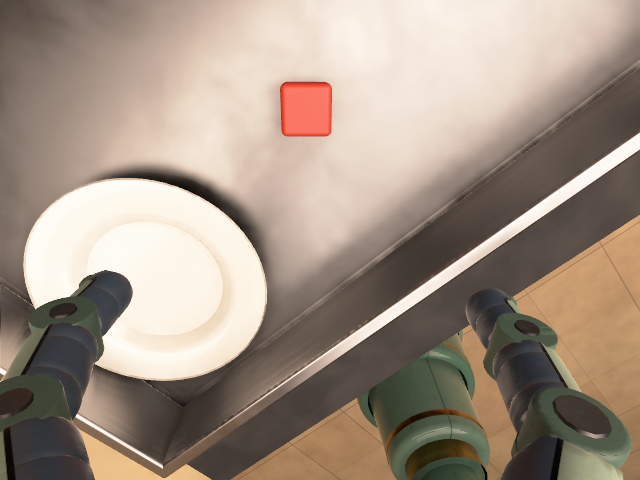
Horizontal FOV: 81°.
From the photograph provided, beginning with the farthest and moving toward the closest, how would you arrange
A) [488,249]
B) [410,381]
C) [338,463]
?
[338,463] > [410,381] > [488,249]

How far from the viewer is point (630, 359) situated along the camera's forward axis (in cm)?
158.7

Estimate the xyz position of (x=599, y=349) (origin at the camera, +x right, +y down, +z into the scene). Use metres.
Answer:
(1.155, 0.452, 1.556)

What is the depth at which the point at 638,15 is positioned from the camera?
0.22 metres

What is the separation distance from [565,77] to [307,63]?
158 millimetres

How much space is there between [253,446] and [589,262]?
146.8cm

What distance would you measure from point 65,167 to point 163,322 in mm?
125

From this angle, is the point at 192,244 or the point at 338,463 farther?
the point at 338,463

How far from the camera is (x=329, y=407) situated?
0.34 meters

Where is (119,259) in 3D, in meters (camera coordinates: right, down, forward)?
(-0.139, 0.014, 0.262)

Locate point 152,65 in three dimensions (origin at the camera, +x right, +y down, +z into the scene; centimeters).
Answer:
(-9.7, -10.1, 21.7)

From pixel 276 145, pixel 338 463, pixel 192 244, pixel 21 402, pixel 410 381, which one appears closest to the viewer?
pixel 21 402

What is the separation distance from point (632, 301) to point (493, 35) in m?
1.71

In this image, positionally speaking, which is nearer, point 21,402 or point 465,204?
point 21,402

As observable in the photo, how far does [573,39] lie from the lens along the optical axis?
22.1cm

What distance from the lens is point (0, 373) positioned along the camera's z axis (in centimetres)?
23.6

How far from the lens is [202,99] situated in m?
0.23

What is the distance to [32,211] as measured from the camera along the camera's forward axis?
250mm

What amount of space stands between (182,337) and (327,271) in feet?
0.40

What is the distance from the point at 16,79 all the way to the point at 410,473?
659 mm

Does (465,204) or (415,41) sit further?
(465,204)

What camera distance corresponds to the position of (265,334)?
0.30m

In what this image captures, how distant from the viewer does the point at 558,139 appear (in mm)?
232
